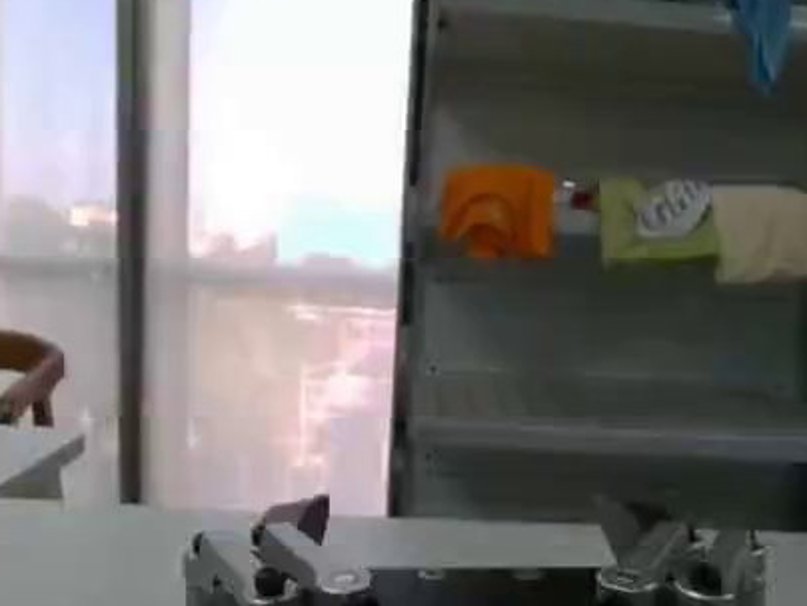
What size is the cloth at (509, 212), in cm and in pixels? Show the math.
Physical span ≈ 17.2 cm
Endpoints: (444, 212), (552, 212)
Span in the image = 552 − 444 = 108 px
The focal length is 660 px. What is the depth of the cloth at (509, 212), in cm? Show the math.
Depth = focal length × physical span / span in the image = 660 × 17.2 / 108 = 105.1 cm
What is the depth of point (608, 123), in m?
1.435
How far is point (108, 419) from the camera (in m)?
1.704
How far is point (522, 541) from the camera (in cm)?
53.3
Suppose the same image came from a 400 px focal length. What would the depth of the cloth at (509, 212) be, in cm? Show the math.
Depth = focal length × physical span / span in the image = 400 × 17.2 / 108 = 63.7 cm
